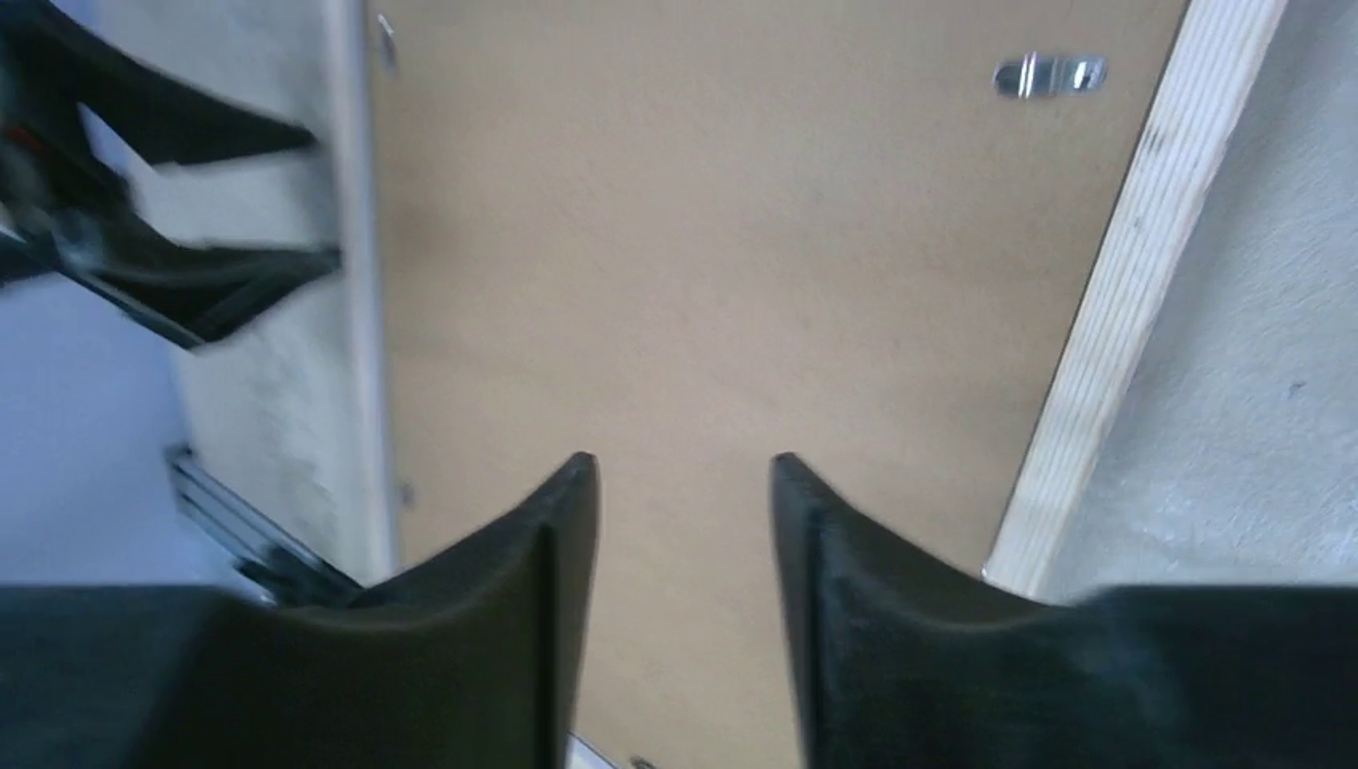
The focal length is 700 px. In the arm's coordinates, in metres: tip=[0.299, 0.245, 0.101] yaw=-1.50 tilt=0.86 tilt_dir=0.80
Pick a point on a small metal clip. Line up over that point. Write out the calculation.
Small metal clip: at (1040, 76)
Going straight down, the gripper lands at: (862, 377)
Offset right in the image ≈ 0.041 m
Offset up in the image ≈ 0.083 m
Image right, in the arm's axes = (cos(yaw), sin(yaw)) = (cos(-1.50), sin(-1.50)) = (0.071, -0.997)
Image up, in the arm's axes = (-sin(yaw), cos(yaw)) = (0.997, 0.071)
Move = offset right × image right + offset up × image up = 0.041 × (0.071, -0.997) + 0.083 × (0.997, 0.071) = (0.086, -0.035) m
New position = tip + move = (0.299, 0.245) + (0.086, -0.035) = (0.385, 0.210) m
Distance to move = √(0.086² + (-0.035)²) = 0.093 m
Lined up already (within 0.02 m)? 0.093 ≥ 0.02, so no
